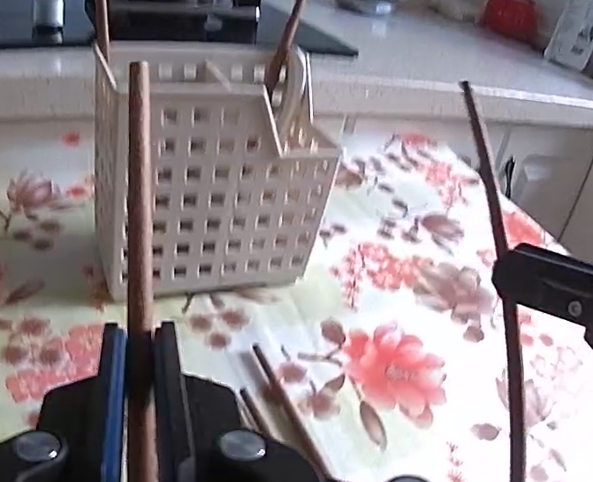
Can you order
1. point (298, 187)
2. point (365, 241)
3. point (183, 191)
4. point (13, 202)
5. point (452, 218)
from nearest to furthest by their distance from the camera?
point (183, 191) < point (298, 187) < point (13, 202) < point (365, 241) < point (452, 218)

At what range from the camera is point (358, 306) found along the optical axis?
0.396 meters

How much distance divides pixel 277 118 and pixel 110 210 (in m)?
0.146

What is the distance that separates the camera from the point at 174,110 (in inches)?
10.84

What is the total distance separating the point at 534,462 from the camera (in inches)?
12.08

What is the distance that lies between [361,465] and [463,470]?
0.218 ft

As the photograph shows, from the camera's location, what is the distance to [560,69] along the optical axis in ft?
3.236

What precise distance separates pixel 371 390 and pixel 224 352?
0.095 m

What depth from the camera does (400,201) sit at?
1.808 feet

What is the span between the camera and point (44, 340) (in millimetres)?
295

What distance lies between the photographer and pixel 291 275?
0.391 m

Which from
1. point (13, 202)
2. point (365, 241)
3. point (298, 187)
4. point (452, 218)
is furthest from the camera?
point (452, 218)

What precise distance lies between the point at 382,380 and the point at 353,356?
26 millimetres

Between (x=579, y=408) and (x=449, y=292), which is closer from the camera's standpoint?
(x=579, y=408)

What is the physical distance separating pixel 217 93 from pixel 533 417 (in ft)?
0.965

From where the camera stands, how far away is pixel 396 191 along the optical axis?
0.565m

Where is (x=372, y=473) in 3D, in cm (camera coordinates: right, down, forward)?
(4.8, 12.5, 28.0)

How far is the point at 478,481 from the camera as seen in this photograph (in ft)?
0.948

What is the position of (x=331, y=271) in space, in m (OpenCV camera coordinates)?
(0.028, 0.024, 0.425)

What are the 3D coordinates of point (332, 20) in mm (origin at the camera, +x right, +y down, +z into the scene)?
(70, -334, 800)

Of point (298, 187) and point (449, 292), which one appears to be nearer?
point (298, 187)

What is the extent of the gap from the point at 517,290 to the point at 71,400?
16.3cm
